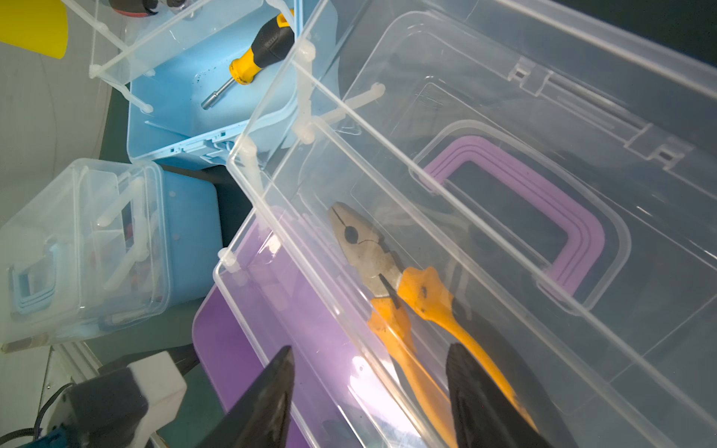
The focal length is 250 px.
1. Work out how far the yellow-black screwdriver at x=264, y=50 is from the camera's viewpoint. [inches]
11.2
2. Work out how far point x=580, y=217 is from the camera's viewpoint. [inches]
6.9
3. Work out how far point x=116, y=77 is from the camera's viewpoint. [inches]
10.9
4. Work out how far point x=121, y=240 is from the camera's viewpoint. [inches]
10.1
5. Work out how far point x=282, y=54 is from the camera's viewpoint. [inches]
11.3
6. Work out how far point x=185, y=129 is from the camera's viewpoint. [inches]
13.9
